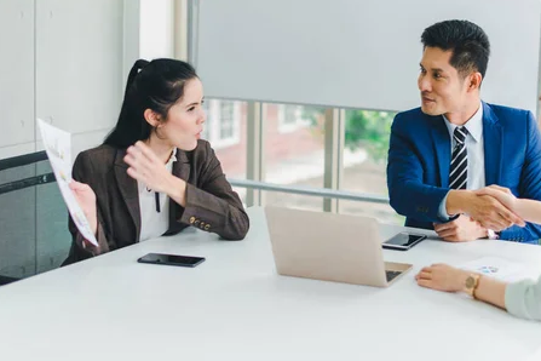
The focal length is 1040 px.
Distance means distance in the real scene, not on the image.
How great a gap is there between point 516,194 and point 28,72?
7.37 ft

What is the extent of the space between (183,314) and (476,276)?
71 centimetres

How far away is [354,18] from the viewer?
4648 millimetres

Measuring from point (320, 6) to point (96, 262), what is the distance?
7.41 feet

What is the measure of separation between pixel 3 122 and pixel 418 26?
184cm

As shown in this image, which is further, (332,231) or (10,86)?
(10,86)

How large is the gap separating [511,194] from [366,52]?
176 centimetres

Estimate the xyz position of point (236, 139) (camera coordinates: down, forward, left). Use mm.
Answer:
(-228, 5833, 191)

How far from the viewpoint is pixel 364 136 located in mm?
5250

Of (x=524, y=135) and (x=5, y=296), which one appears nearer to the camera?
(x=5, y=296)

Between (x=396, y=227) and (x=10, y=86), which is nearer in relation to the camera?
(x=396, y=227)

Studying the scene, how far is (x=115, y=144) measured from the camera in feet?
10.4

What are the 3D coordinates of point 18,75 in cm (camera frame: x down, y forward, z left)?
(-45, 446, 108)

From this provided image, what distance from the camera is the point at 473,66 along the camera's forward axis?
131 inches

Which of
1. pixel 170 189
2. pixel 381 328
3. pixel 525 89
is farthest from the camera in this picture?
pixel 525 89

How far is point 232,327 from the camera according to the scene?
2232 mm

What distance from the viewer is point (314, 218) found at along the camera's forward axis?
2.58 metres

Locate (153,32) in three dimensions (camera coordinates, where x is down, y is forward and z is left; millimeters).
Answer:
(-738, 5158, 585)

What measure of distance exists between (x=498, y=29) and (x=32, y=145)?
2.08m

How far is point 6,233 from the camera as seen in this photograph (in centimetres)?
321

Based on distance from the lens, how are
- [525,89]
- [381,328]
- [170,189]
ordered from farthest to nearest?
[525,89], [170,189], [381,328]

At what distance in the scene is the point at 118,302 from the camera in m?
2.42

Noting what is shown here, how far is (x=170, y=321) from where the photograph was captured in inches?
89.2
